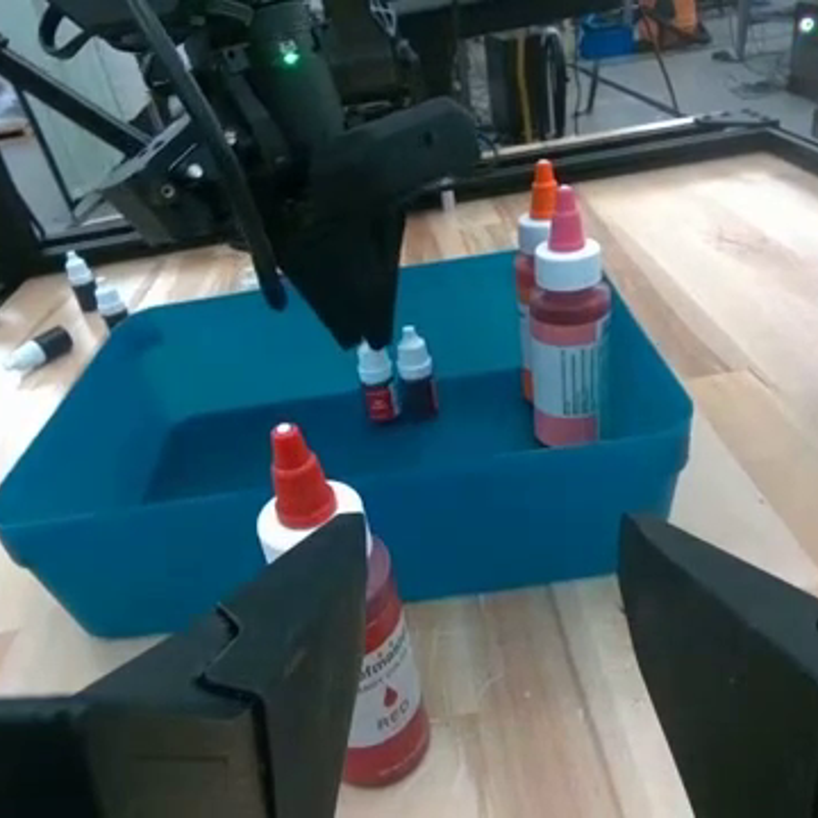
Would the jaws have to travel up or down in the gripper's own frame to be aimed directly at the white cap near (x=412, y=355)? down
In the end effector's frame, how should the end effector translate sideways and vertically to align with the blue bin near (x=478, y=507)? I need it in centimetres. right: 1.0 cm and down: 6.3 cm
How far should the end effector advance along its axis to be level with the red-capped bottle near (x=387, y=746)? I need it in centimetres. 7.2 cm
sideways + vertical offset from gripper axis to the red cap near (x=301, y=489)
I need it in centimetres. left: 3.8 cm and down: 2.1 cm
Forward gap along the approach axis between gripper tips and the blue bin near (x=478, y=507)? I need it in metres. 0.129 m
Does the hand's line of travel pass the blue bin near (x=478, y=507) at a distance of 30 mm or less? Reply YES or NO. NO
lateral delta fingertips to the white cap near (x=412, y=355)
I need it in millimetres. left: 14 mm
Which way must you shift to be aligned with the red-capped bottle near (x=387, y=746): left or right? left
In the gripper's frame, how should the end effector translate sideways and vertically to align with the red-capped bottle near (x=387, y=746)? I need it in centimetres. left: 2.0 cm and down: 11.2 cm
